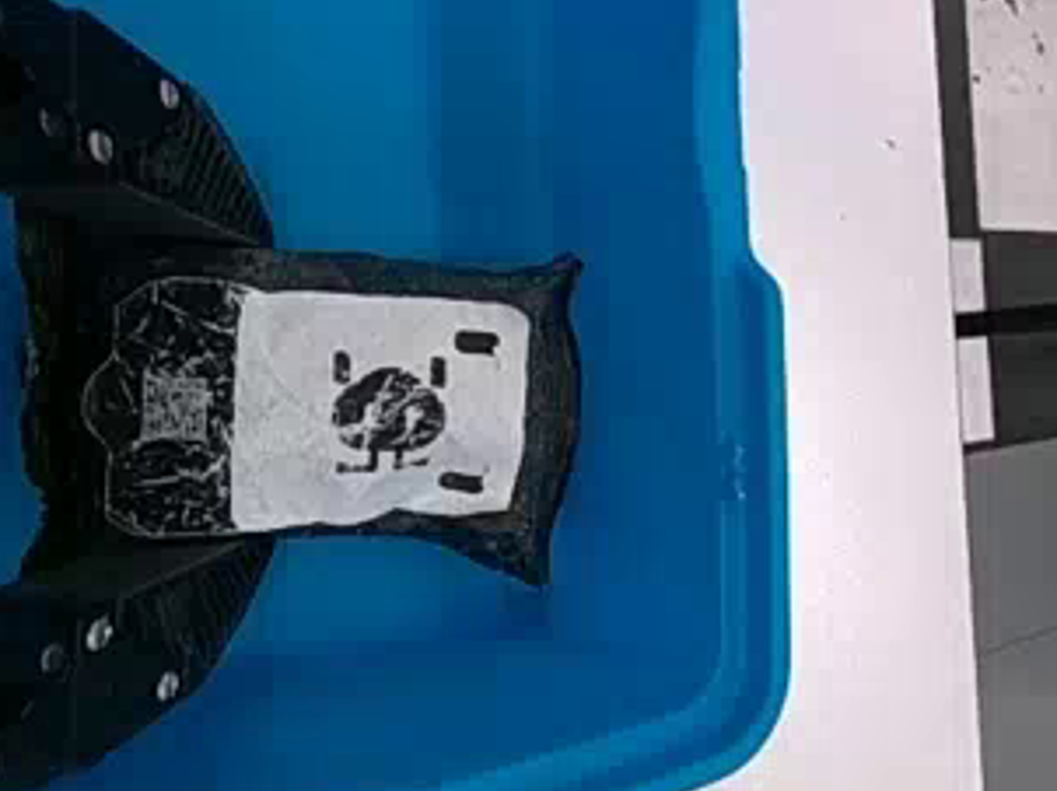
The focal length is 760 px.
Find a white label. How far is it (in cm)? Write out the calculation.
Location: (379, 393)
Opposite edges: (237, 409), (524, 422)
Size in the image = √((524 − 237)² + (422 − 409)²) = 287 px
Physical size ≈ 7.1 cm
Depth = focal length × physical size ÷ size in the image = 760 × 7.1 ÷ 287 = 18.8 cm
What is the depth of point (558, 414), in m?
0.21
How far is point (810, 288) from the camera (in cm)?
29.5
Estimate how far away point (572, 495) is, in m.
0.22
